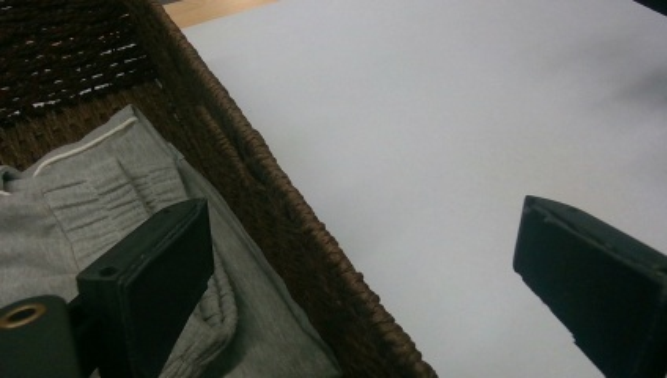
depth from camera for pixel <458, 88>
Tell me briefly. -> Pixel <458, 88> appears at a camera distance of 34.5 cm.
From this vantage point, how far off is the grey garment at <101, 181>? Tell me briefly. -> The grey garment at <101, 181> appears at a camera distance of 20.1 cm.
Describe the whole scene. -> A brown woven basket on the left holds a folded grey garment with a gathered band and a thin white trim. To the right of the basket is a plain, pale surface. Two dark gripper fingers reach in from the lower left and lower right.
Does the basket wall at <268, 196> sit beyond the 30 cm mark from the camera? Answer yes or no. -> no
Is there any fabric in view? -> Yes, there is fabric in view.
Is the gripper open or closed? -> The gripper is open, with a wide gap between its two fingers.
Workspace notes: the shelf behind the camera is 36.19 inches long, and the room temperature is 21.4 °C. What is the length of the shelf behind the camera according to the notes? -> The shelf behind the camera is 36.19 inches long.
